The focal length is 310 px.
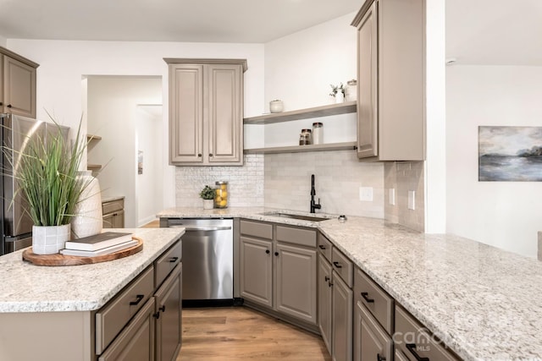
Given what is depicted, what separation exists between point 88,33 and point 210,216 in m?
2.46

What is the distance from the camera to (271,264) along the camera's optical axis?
2.77 m

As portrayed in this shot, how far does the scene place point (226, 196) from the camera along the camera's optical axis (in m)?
3.59

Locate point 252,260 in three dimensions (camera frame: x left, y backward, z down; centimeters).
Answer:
(17, -293, 77)

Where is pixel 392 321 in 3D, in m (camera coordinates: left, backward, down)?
(-0.43, -1.09, 0.50)

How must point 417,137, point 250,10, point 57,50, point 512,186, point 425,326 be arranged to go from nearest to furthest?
point 425,326, point 417,137, point 250,10, point 57,50, point 512,186

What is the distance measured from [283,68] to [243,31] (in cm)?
58

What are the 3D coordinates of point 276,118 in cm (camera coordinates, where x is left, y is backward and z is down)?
(-6, -330, -66)

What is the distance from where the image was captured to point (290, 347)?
237 cm

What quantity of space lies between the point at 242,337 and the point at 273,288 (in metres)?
0.48

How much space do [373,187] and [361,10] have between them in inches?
56.1

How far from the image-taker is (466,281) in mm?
1056

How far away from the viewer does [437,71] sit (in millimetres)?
1946

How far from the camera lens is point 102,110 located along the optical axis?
5344 millimetres

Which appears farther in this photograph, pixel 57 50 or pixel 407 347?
pixel 57 50

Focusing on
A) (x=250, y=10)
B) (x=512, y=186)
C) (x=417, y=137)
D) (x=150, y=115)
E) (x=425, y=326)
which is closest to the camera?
(x=425, y=326)

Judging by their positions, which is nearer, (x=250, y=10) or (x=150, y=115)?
(x=250, y=10)

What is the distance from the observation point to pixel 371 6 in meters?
2.13

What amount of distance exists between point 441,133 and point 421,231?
2.11ft

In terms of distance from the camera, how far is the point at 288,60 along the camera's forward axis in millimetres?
3469

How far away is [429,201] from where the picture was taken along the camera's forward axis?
1954mm

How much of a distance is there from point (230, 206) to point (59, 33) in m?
2.68
